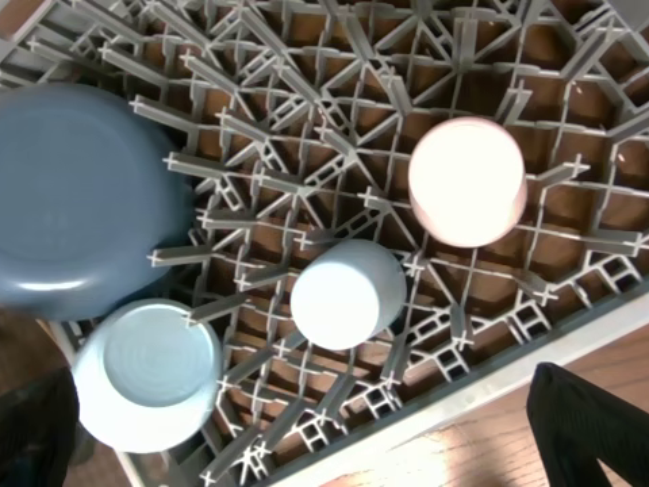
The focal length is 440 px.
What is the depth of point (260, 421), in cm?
40.5
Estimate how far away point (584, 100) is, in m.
0.314
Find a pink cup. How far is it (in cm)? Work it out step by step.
Position in the image: (467, 173)
Opposite edges: (409, 182), (525, 182)
Span in the image = 525 − 409 = 116 px
Real span ≈ 5.8 cm
Depth = focal length × real span / span in the image = 440 × 5.8 / 116 = 22.0 cm
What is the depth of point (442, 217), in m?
0.237
